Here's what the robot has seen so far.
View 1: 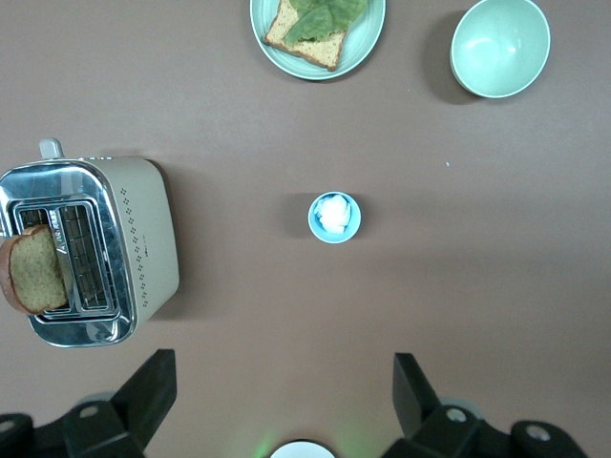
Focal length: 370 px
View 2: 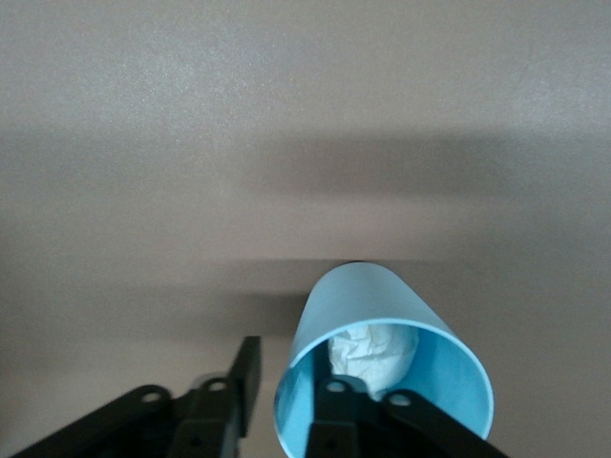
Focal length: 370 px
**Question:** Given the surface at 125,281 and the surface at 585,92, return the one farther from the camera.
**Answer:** That's the surface at 125,281.

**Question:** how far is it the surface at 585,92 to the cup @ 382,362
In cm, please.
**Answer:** They're about 16.1 cm apart.

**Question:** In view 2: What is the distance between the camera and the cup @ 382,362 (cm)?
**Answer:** Depth: 16.5 cm.

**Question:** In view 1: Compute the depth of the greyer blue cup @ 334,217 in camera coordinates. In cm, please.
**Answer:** Its depth is about 58.8 cm.

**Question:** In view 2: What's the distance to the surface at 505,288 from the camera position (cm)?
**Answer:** The surface at 505,288 sits about 20.6 cm away.

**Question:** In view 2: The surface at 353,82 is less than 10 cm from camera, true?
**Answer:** No

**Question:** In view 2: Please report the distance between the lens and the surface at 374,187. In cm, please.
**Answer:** Estimated at 19.1 cm.

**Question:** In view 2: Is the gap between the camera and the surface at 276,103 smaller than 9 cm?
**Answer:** No

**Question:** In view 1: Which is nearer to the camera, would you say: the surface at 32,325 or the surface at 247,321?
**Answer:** Should be the surface at 32,325.

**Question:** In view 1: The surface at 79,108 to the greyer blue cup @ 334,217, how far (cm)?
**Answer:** 45.9 cm

